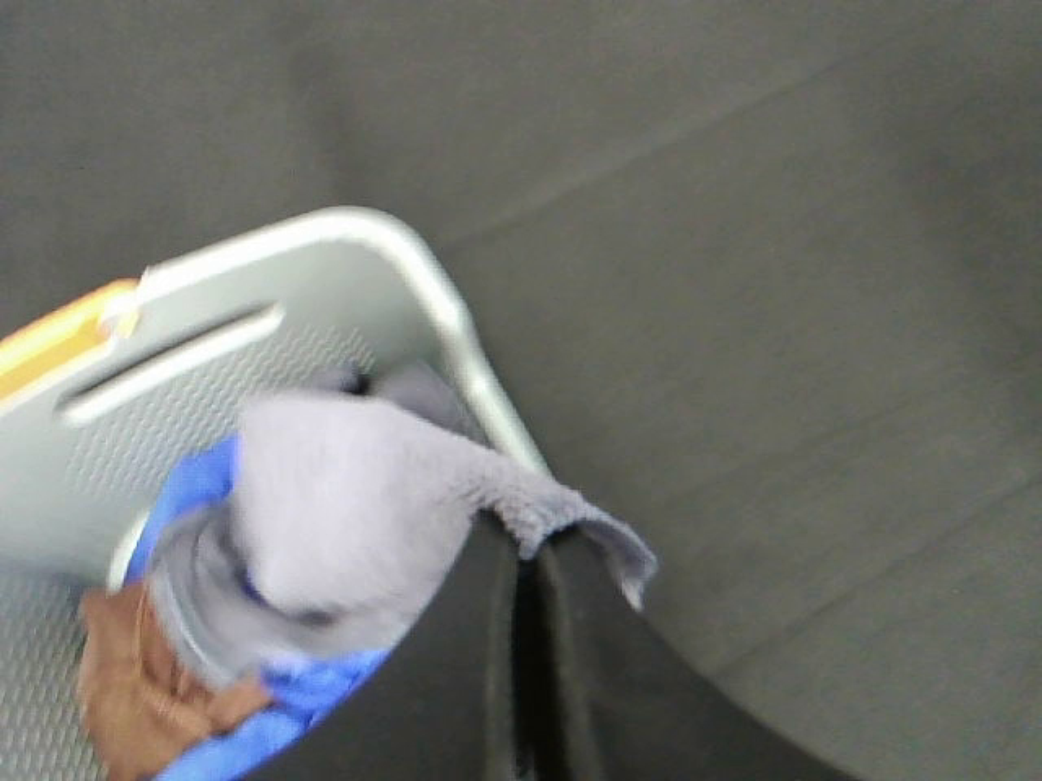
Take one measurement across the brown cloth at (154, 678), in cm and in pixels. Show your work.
Real span: about 9.8 cm
Edges: (104, 591), (193, 745)
Span in the image = sqrt((193 - 104)^2 + (745 - 591)^2) = 178 px
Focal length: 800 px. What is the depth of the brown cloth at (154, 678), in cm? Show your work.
Depth = focal length * real span / span in the image = 800 * 9.8 / 178 = 44.0 cm
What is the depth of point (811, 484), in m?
0.498
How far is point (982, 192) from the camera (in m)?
0.565
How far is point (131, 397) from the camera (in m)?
0.410
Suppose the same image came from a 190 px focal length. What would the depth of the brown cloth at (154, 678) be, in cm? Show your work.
Depth = focal length * real span / span in the image = 190 * 9.8 / 178 = 10.5 cm
